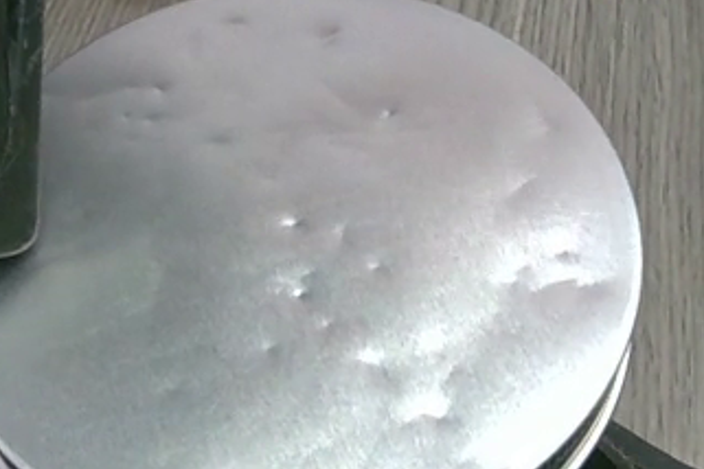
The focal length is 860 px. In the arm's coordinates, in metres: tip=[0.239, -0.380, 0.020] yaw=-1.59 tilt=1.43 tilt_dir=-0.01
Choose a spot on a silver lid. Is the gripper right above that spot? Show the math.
Silver lid: at (314, 314)
Going straight down, the gripper lands at: (309, 412)
Gap right in the picture ≈ 0.005 m
Gap up in the picture ≈ -0.016 m (measured parallel to the ground, though from here the point appears above the landing spot)
Picture right, in the arm's axes = (cos(yaw), sin(yaw)) = (cos(-1.59), sin(-1.59)) = (-0.019, -1.000)
Picture up, in the arm's axes = (-sin(yaw), cos(yaw)) = (1.000, -0.019)
Move = gap right × picture right + gap up × picture up = 0.005 × (-0.019, -1.000) + (-0.016) × (1.000, -0.019) = (-0.016, -0.005) m
Target = tip + move = (0.239, -0.380) + (-0.016, -0.005) = (0.223, -0.385) m
Distance to move = √((-0.016)² + (-0.005)²) = 0.017 m
Lined up (within 0.02 m)? 0.017 < 0.02, so yes
